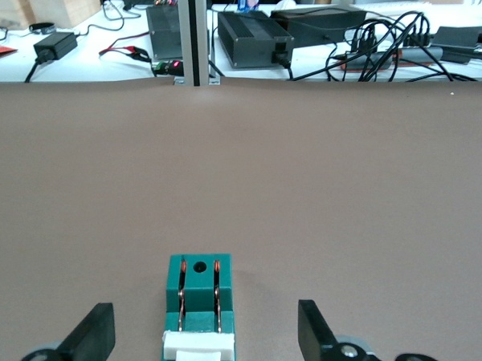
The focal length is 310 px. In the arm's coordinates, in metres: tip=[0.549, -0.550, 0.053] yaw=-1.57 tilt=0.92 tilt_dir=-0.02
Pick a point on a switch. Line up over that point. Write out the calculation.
Switch: pixel (199, 304)
Where the gripper would land: (209, 331)
Error right in the image ≈ -0.007 m
Error up in the image ≈ 0.015 m
Image right, in the arm's axes = (cos(yaw), sin(yaw)) = (cos(-1.57), sin(-1.57)) = (0.001, -1.000)
Image up, in the arm's axes = (-sin(yaw), cos(yaw)) = (1.000, 0.001)
Move = error right × image right + error up × image up = -0.007 × (0.001, -1.000) + 0.015 × (1.000, 0.001) = (0.015, 0.007) m
Target = tip + move = (0.549, -0.550) + (0.015, 0.007) = (0.564, -0.543) m
Length of the move = √(0.015² + 0.007²) = 0.017 m
Lined up before the move (within 0.02 m)? 0.017 < 0.02, so yes
